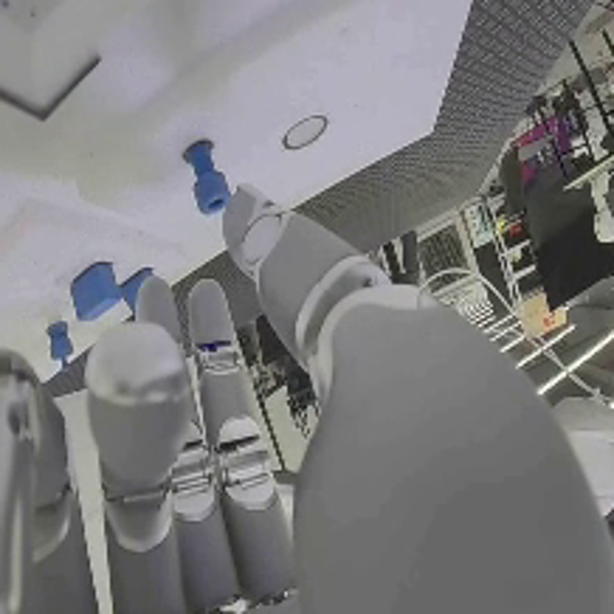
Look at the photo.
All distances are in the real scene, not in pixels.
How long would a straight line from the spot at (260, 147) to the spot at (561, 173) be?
251.3 cm

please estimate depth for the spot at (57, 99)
6.9 cm

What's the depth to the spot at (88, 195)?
13.0 cm

